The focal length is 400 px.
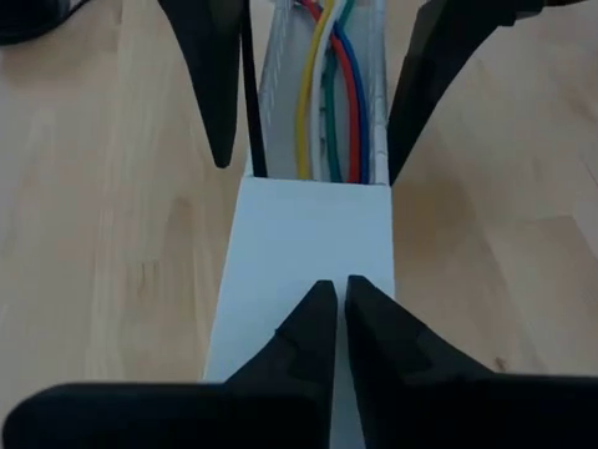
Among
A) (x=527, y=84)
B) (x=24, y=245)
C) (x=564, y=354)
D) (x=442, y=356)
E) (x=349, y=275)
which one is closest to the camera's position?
(x=442, y=356)

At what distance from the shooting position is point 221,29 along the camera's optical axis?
14.7cm

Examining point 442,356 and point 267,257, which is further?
point 267,257

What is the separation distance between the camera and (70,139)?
0.207 meters

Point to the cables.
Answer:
[329,92]

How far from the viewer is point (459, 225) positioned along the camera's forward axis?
18.0cm

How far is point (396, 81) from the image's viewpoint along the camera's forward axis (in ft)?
0.741

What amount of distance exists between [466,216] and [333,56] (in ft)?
0.301

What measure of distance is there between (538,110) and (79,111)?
0.246 meters

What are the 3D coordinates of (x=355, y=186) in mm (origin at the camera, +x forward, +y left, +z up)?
(134, -19, 13)

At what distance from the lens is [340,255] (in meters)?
0.119

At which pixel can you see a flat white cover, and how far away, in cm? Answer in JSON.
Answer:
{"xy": [309, 243], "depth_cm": 12.1}

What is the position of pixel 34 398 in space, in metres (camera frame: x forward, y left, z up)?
(0.035, 0.023, -0.015)

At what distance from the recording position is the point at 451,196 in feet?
0.615

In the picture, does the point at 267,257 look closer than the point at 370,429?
No

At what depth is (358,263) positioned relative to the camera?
0.385 ft

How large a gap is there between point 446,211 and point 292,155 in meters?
0.078

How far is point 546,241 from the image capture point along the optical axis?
174 millimetres

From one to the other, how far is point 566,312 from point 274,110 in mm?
141
